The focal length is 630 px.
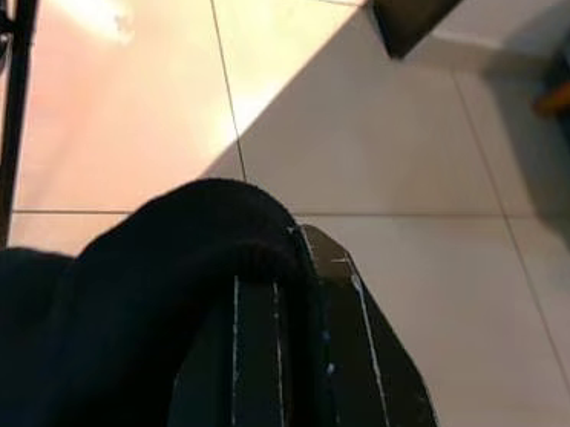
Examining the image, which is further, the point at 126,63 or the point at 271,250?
the point at 126,63

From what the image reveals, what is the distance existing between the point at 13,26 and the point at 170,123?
1.475 ft

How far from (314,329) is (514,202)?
1.19m

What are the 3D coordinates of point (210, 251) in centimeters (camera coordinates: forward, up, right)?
(8.7, -0.5, -1.0)

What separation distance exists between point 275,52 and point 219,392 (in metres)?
1.07

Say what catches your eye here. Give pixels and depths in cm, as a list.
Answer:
- black garment (94, 375): 9.2 cm

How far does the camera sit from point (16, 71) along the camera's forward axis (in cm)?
51.3

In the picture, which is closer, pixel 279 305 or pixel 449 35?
pixel 279 305

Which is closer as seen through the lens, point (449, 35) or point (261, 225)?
point (261, 225)

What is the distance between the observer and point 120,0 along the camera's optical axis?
3.228 ft

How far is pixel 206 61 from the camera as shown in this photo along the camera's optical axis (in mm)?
1022

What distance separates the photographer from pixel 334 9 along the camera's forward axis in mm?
1206

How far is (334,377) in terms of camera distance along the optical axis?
0.232 feet

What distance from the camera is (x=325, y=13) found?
119.1cm

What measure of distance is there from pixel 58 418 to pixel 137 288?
0.94 inches

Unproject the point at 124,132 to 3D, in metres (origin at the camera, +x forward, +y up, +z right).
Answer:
(0.902, 0.121, -0.238)

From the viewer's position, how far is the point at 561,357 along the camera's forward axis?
1.09m

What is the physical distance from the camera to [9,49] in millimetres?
504
